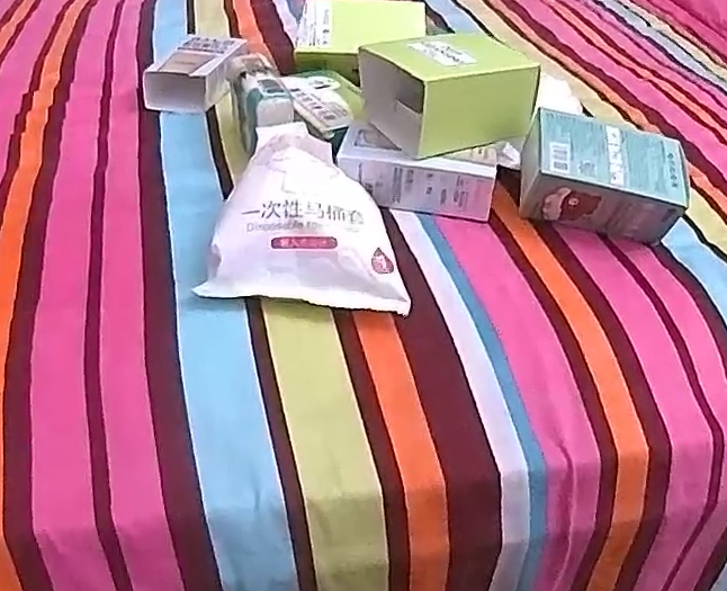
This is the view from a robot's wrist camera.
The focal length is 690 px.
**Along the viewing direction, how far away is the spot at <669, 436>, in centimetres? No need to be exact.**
Approx. 28cm

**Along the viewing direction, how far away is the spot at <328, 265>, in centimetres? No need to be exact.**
Approx. 30cm

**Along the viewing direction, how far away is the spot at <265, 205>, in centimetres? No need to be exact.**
Approx. 31cm

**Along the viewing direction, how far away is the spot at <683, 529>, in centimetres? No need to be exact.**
Approx. 30cm

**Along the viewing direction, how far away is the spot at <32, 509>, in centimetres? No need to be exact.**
Approx. 23cm

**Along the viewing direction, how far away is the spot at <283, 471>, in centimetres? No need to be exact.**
Approx. 26cm

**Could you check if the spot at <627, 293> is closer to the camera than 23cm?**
No

